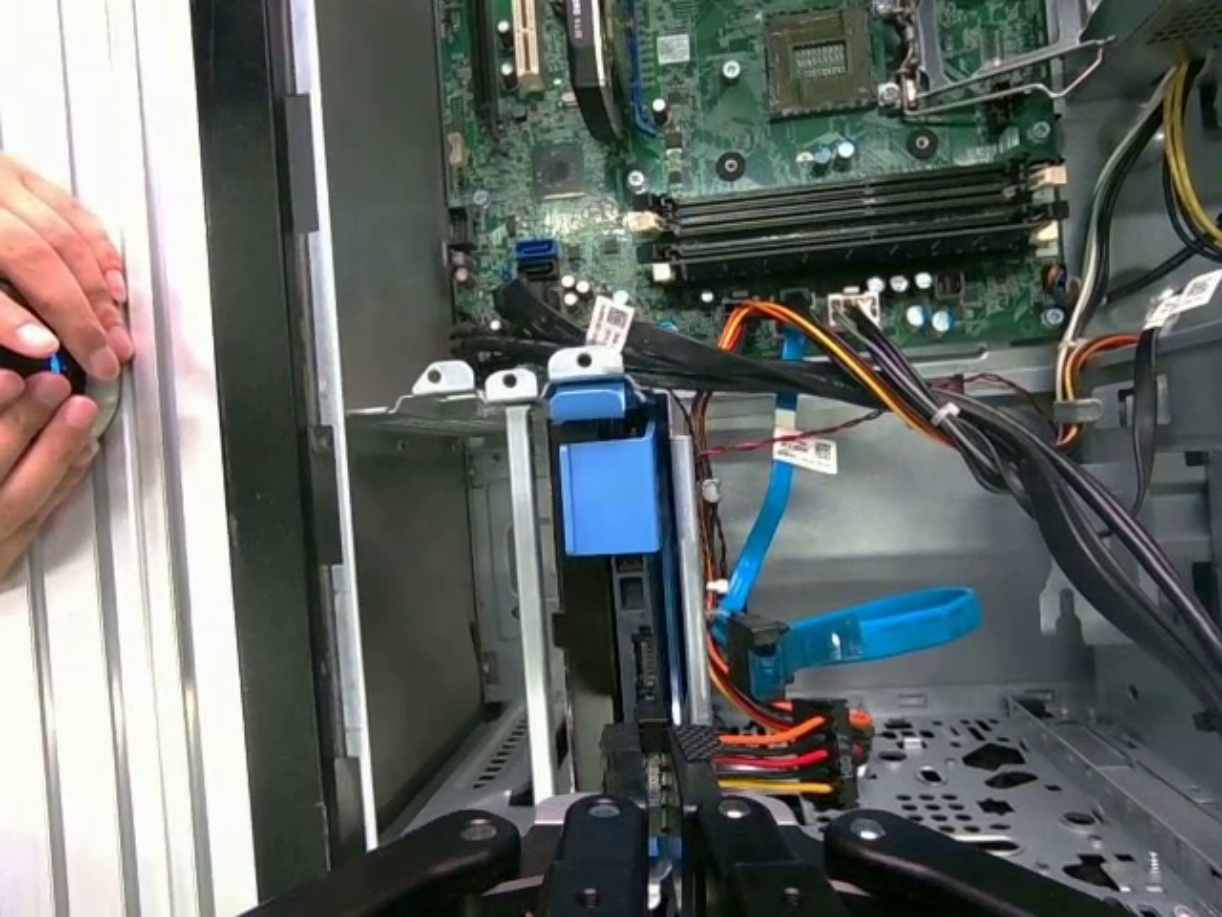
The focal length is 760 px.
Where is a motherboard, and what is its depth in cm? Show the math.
Position in the image: (684, 161)
Edges: (447, 173), (1062, 173)
Size in pixels = 1062 - 447 = 615 px
Real size ≈ 24.2 cm
Depth = focal length · real size / size in pixels = 760 · 24.2 / 615 = 29.9 cm
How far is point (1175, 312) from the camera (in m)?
0.225
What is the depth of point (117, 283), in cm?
36.3
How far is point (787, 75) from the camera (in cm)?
30.6
